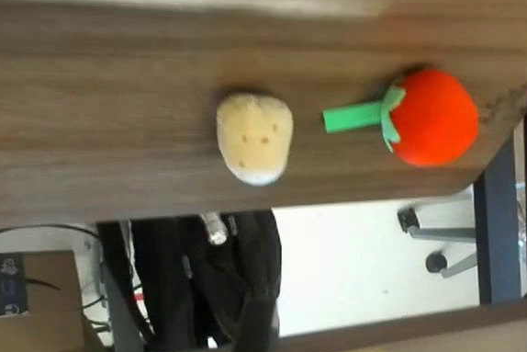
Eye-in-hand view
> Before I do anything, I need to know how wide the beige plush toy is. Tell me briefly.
That'd be about 3.6 cm.
